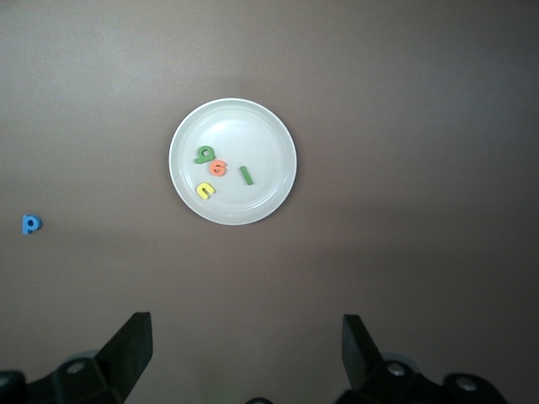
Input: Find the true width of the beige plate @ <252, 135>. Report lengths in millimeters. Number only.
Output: 199
